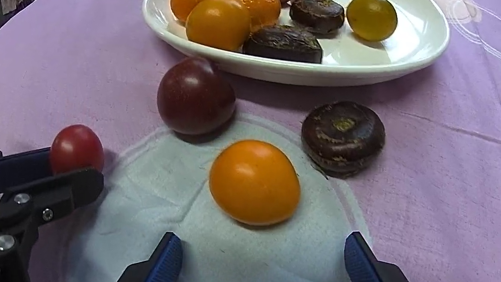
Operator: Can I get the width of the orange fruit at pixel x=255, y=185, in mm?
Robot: To fit around the orange fruit at pixel x=255, y=185, the fingers should spread 37 millimeters.
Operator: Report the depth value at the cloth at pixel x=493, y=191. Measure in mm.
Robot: The cloth at pixel x=493, y=191 appears at a camera distance of 132 millimeters.
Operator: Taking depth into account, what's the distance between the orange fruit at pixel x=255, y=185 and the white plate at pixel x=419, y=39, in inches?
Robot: From the orange fruit at pixel x=255, y=185 to the white plate at pixel x=419, y=39 it is 7.3 inches.
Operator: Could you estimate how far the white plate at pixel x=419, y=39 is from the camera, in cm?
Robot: The distance between the lens and the white plate at pixel x=419, y=39 is 18.9 centimeters.
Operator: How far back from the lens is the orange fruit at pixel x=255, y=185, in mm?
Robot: The camera sees the orange fruit at pixel x=255, y=185 at a depth of 110 millimeters.
